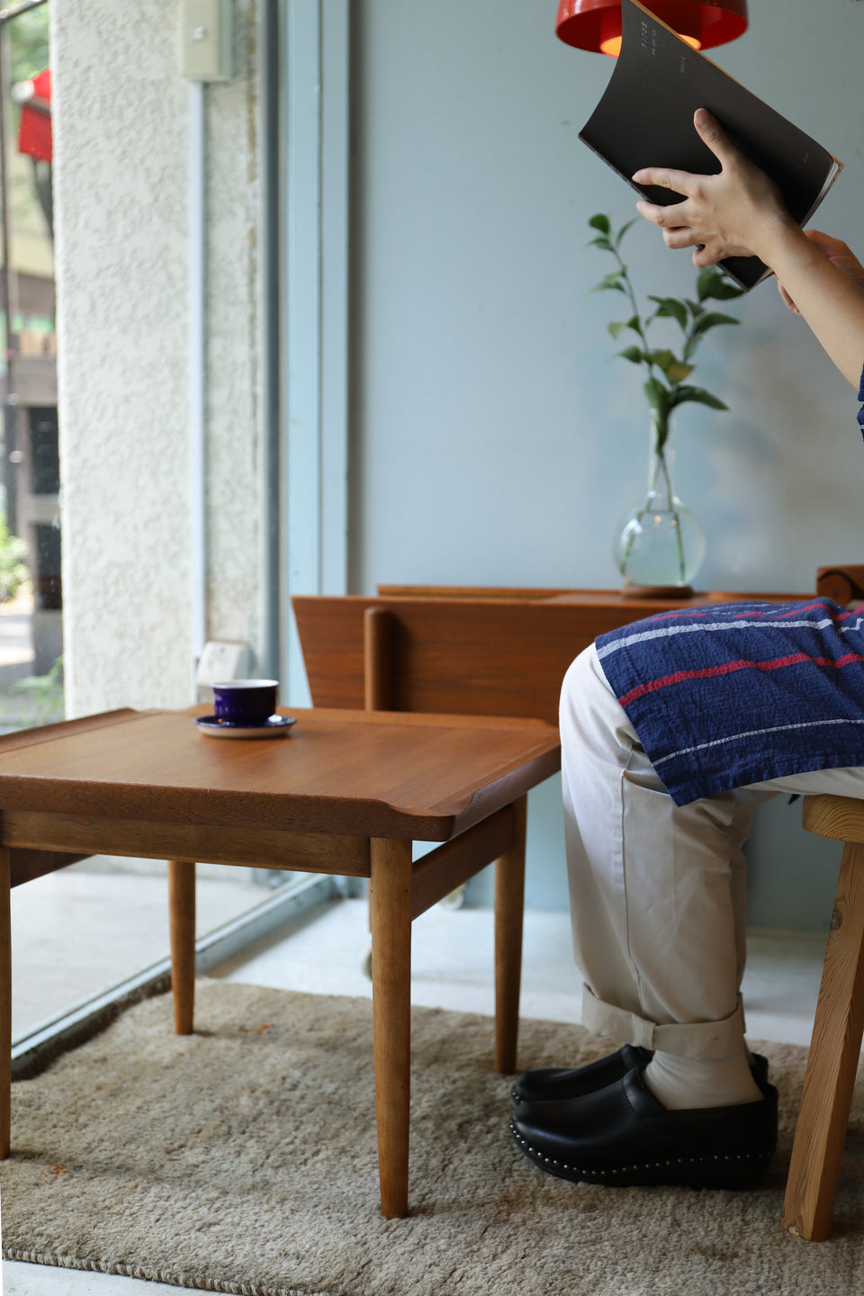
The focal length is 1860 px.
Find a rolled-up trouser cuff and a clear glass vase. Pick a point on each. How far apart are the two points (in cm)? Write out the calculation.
Rolled-up trouser cuff: pixel (665, 1034), depth ≈ 194.7 cm
Clear glass vase: pixel (660, 526), depth ≈ 279.3 cm
Offset in the image plane ≈ 59.6 cm
Depth offset = 279.3 - 194.7 = 84.6 cm
Total distance = √(offset in the image plane² + depth offset²) = √(59.6² + 84.6²) = 103.5 cm
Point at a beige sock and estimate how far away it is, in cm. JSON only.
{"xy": [701, 1081], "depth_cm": 197.6}
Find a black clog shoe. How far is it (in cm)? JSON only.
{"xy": [648, 1139], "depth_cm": 197.6}
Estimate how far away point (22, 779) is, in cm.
189.7
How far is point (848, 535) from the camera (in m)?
2.93
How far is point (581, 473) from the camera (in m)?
3.06
